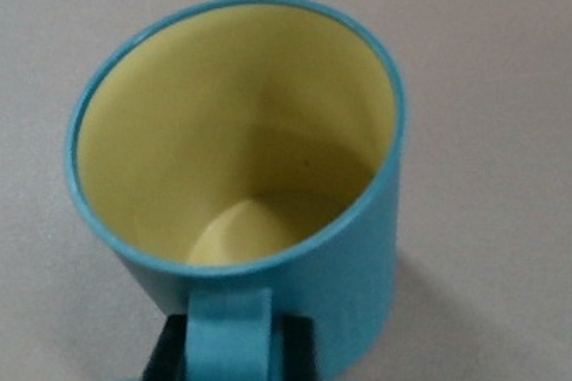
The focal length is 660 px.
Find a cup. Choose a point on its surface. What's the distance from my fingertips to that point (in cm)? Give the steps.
Where the fingertips would meet: pixel (237, 380), depth ≈ 16.4 cm
Cup: pixel (236, 132), depth ≈ 21.1 cm
Forward = object depth - fingertip depth = 21.1 - 16.4 = 4.7 cm
Right of the fingertips ≈ -0.3 cm
Down from the fingertips ≈ -6.2 cm
Straight-line distance = √(forward² + right² + down²) = √(4.7² + (-0.3)² + (-6.2)²) = 7.8 cm
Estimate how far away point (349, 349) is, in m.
0.192
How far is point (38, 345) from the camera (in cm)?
23.1
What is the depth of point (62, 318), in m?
0.236
